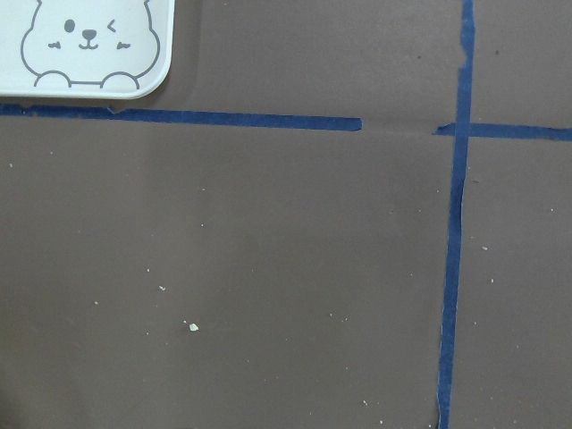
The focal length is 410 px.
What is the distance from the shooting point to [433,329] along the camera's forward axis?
300mm

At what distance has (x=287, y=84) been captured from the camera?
0.32 meters

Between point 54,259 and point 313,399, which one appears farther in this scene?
point 54,259

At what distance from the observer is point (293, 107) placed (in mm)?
314

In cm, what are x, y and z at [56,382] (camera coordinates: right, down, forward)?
(-18.2, 13.4, 32.6)

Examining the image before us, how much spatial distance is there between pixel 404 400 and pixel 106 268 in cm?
24.7

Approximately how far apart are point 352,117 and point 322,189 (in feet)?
0.19

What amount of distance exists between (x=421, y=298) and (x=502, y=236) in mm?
73

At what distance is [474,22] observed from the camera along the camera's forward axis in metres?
0.30

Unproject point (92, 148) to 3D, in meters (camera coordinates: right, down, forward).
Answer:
(-0.155, -0.051, 0.328)

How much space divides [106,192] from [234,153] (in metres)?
0.11

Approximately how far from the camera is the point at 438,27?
305 millimetres

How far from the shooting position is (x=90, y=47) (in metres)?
0.33

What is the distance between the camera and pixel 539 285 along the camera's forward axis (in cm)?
29.4

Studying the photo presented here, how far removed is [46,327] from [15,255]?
6.4 centimetres

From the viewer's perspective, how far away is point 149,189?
1.060 feet

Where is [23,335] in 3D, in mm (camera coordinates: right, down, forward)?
(-211, 98, 330)

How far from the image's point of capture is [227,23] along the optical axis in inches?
12.62

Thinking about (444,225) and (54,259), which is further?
(54,259)

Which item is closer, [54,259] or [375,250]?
[375,250]

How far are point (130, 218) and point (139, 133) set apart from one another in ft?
0.22
